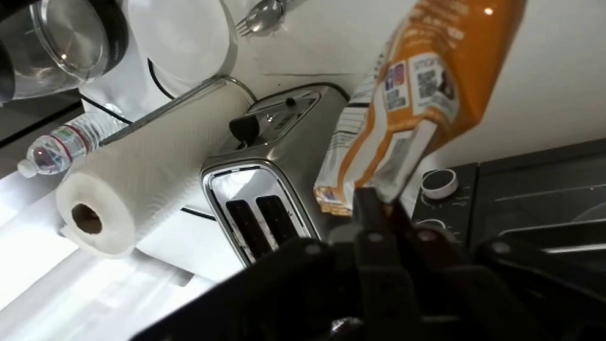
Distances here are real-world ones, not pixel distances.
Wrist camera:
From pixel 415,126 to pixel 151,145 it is 42.7cm.
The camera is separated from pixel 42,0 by 65.0cm.
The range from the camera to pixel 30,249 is 106.8cm.
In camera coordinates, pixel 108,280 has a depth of 100.1cm.
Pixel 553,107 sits 50.1cm from the camera.
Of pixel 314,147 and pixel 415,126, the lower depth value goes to pixel 415,126.
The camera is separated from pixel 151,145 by 52.2cm.
